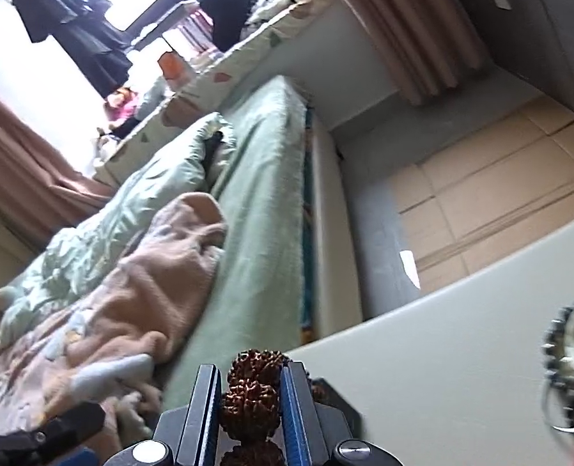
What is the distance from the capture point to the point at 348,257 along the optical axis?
923mm

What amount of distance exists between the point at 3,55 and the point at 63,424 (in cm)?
259.4

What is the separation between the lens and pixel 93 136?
85.52 inches

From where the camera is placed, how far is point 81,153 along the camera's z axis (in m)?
2.013

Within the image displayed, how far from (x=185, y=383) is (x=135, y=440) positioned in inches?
3.61

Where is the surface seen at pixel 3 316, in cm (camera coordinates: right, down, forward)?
(-107.4, 29.5, 119.2)

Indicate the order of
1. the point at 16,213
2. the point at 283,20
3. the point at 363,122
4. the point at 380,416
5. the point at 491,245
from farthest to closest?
the point at 16,213 > the point at 363,122 > the point at 283,20 > the point at 491,245 > the point at 380,416

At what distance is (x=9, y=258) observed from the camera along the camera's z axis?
2.021 meters

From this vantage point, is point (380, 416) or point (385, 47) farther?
point (385, 47)

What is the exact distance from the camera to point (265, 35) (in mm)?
1504

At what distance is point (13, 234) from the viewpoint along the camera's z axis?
2036 mm

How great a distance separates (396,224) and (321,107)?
2.525 feet

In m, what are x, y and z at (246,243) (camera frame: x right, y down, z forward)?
(-0.062, 0.016, 0.607)

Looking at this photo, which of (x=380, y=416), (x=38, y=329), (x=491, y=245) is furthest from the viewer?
(x=38, y=329)

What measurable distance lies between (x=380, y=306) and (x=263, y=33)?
1201 millimetres

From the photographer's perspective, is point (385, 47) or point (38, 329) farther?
point (385, 47)

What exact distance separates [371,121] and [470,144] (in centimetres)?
58.9

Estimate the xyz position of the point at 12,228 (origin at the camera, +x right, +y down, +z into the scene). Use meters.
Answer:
(-1.697, -0.073, 2.028)

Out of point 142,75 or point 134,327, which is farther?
point 142,75

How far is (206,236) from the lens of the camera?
0.617 meters

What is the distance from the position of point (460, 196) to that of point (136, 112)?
6.184ft

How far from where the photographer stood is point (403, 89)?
147.0 cm

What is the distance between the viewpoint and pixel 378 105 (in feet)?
5.419
